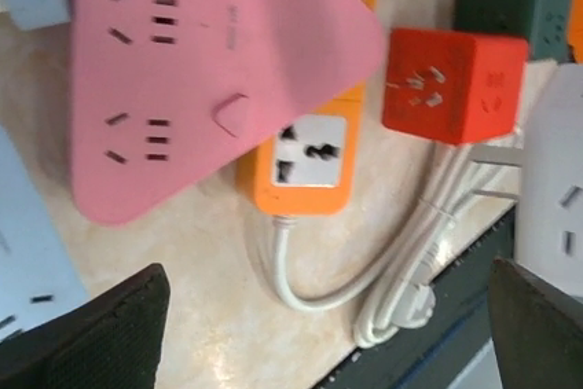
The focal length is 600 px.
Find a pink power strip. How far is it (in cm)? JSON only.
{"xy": [226, 33], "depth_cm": 21.3}
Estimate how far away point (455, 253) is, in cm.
47.6
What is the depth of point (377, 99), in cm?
35.6
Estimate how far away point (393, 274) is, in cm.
38.5
